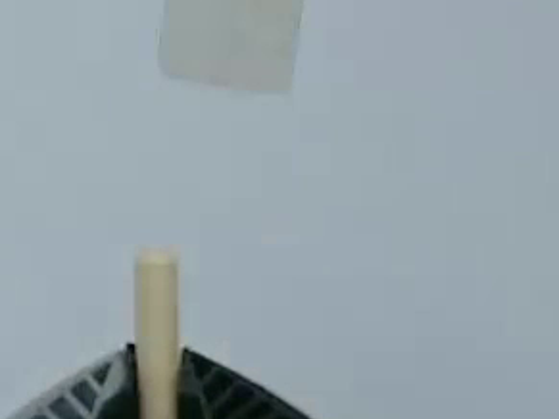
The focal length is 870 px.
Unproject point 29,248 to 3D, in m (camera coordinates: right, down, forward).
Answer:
(-0.098, 0.016, 0.336)

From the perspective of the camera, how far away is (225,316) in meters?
0.367

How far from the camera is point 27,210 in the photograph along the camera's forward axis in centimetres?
33.3

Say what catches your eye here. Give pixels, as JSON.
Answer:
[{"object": "single wooden chopstick", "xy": [156, 308]}]

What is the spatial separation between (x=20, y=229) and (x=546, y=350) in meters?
0.251

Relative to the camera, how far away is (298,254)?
0.375 metres

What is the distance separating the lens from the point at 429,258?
0.395m

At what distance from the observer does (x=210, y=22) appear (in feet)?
1.138

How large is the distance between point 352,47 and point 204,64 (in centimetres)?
6.4

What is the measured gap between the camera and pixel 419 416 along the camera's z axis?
40.4 cm

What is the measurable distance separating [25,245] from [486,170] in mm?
204

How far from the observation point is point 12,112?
326 millimetres

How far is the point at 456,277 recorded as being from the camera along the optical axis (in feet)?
1.312

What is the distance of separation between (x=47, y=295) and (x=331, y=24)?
0.527 feet

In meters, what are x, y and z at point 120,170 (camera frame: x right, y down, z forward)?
(-0.064, -0.016, 0.344)
